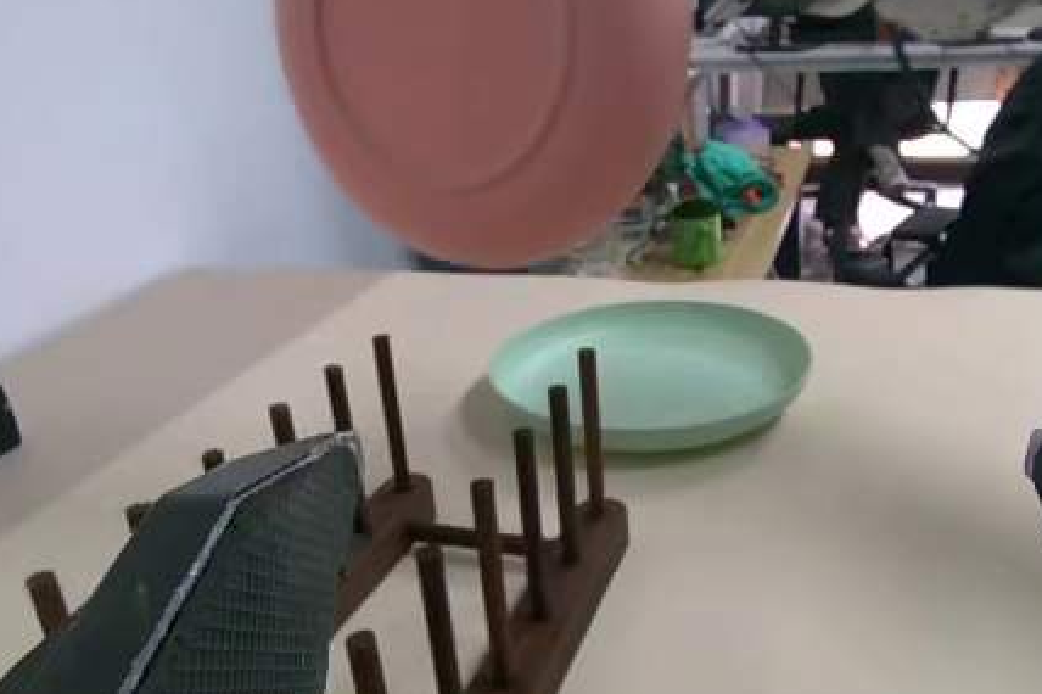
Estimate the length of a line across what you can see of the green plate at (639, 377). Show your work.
Actual size ≈ 18.1 cm
Edge pixels: (490, 377), (807, 377)
Size in the image = 807 - 490 = 317 px
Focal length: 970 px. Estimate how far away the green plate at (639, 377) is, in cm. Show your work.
Distance = focal length × actual size / size in the image = 970 × 18.1 / 317 = 55.4 cm
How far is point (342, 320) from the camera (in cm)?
71.1
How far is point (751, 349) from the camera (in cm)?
58.1
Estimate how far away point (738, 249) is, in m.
1.06
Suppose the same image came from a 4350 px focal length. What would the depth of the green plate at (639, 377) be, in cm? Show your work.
Distance = focal length × actual size / size in the image = 4350 × 18.1 / 317 = 248.4 cm
